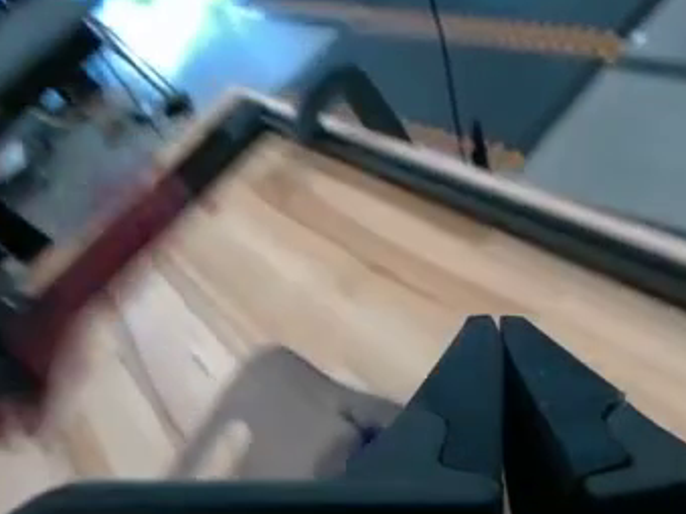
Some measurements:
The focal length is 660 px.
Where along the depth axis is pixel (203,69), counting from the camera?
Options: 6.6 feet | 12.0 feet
12.0 feet
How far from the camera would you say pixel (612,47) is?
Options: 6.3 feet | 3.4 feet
6.3 feet
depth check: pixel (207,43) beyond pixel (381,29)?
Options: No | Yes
Yes
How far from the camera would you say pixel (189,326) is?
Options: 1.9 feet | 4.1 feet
1.9 feet
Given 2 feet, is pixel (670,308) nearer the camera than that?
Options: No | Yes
Yes
